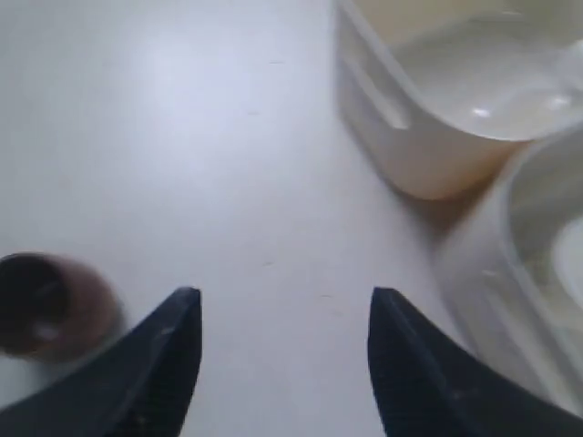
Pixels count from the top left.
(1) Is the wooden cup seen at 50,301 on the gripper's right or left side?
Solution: left
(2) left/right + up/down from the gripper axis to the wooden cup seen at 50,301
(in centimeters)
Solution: 17.7 left and 11.9 down
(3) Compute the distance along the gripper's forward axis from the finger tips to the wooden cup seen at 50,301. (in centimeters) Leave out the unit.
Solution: 19.3
